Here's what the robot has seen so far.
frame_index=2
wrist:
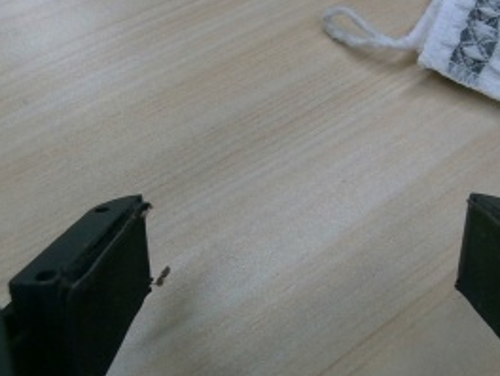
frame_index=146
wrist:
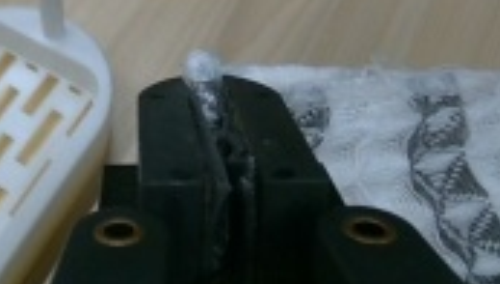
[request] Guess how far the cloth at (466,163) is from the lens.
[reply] Approx. 11.0 centimetres
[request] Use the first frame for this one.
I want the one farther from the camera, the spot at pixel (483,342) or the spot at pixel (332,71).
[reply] The spot at pixel (332,71)
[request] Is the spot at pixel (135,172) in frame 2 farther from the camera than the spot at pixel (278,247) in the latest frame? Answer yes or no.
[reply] Yes
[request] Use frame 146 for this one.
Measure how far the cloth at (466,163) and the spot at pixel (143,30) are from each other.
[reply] Approx. 15.9 centimetres
